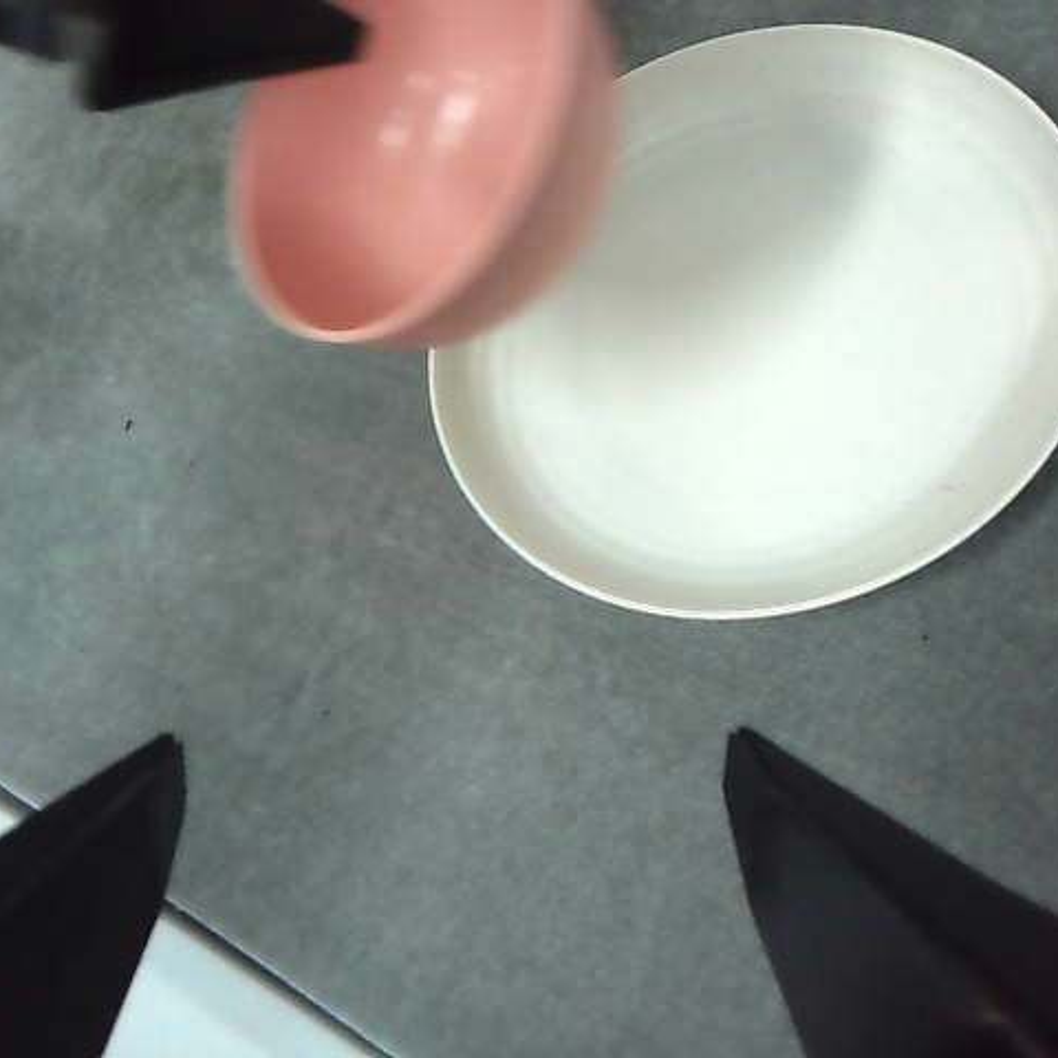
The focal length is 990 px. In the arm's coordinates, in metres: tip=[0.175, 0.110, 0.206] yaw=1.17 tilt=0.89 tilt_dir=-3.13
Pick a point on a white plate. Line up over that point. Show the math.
White plate: at (790, 333)
Going straight down, the gripper lands at: (751, 884)
Error right in the image ≈ 0.033 m
Error up in the image ≈ 0.166 m
Image right, in the arm's axes = (cos(yaw), sin(yaw)) = (cos(1.17), sin(1.17)) = (0.390, 0.921)
Image up, in the arm's axes = (-sin(yaw), cos(yaw)) = (-0.921, 0.390)
Move = error right × image right + error up × image up = 0.033 × (0.390, 0.921) + 0.166 × (-0.921, 0.390) = (-0.140, 0.095) m
Goal = tip + move = (0.175, 0.110) + (-0.140, 0.095) = (0.035, 0.205) m
Distance to move = √((-0.140)² + 0.095²) = 0.169 m
Lined up before moving (within 0.02 m)? 0.169 ≥ 0.02, so no
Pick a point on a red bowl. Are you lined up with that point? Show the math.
Red bowl: at (422, 164)
Going straight down, the gripper lands at: (751, 884)
Error right in the image ≈ -0.063 m
Error up in the image ≈ 0.209 m
Image right, in the arm's axes = (cos(yaw), sin(yaw)) = (cos(1.17), sin(1.17)) = (0.390, 0.921)
Image up, in the arm's axes = (-sin(yaw), cos(yaw)) = (-0.921, 0.390)
Move = error right × image right + error up × image up = -0.063 × (0.390, 0.921) + 0.209 × (-0.921, 0.390) = (-0.217, 0.023) m
Goal = tip + move = (0.175, 0.110) + (-0.217, 0.023) = (-0.042, 0.133) m
Distance to move = √((-0.217)² + 0.023²) = 0.218 m
Lined up (within 0.02 m)? 0.218 ≥ 0.02, so no
